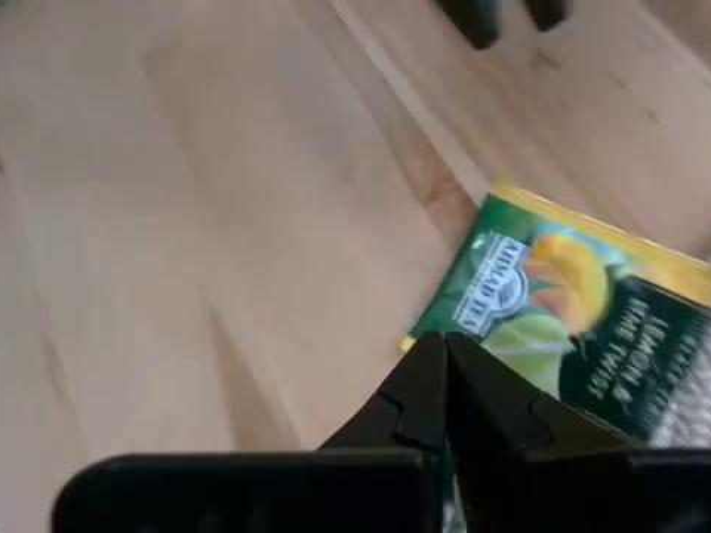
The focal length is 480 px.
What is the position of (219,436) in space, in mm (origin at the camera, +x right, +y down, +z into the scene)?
(-47, 60, 175)

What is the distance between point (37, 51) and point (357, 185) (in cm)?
19.6

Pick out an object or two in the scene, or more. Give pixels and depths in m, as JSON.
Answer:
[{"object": "yellow-green sachet", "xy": [590, 310], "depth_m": 0.135}]

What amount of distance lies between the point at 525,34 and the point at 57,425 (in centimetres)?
23.4

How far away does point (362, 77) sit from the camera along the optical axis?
0.19 m

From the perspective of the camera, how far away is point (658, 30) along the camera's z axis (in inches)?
6.01

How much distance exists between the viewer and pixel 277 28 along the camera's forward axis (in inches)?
8.21

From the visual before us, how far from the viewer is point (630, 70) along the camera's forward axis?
0.15 meters

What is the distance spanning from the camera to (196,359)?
0.18 metres

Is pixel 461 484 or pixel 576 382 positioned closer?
pixel 461 484

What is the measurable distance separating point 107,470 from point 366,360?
5.09 inches

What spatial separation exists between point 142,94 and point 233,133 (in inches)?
2.20

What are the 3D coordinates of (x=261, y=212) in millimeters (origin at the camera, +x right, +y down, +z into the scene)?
(-36, -21, 190)

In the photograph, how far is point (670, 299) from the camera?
5.00 inches

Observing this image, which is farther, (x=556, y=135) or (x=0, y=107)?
(x=0, y=107)

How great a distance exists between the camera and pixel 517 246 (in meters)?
0.15

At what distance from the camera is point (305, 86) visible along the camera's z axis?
0.645 ft
